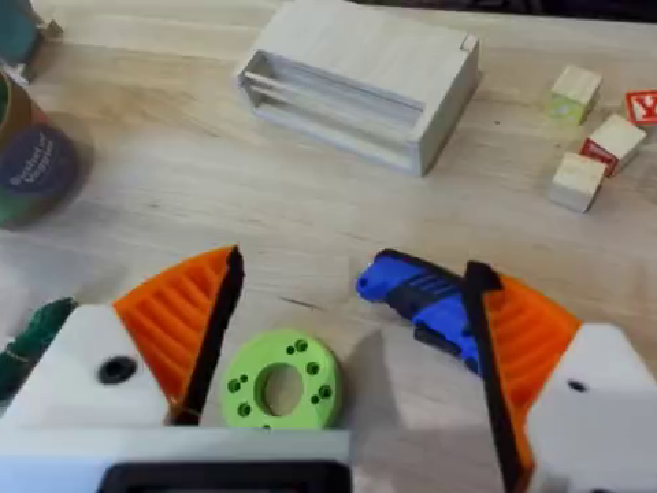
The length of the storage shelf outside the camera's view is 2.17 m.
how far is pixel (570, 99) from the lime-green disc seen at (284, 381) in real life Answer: 31.2 centimetres.
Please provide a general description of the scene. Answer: The view shows a light wooden tabletop with several objects spread across it, seen past two gripper fingers with orange ribbed pads. A green ring with small holes and a blue and black handheld tool lie near the fingers. Farther back are a pale wooden box with slats, several small wooden blocks and a cylindrical container.
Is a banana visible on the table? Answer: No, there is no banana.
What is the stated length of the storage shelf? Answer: The stated length of the storage shelf is 2.17 m.
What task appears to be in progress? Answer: Picking up an object from the table.
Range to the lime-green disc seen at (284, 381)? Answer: 38.2 centimetres.
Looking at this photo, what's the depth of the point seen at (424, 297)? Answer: 34.5 centimetres.
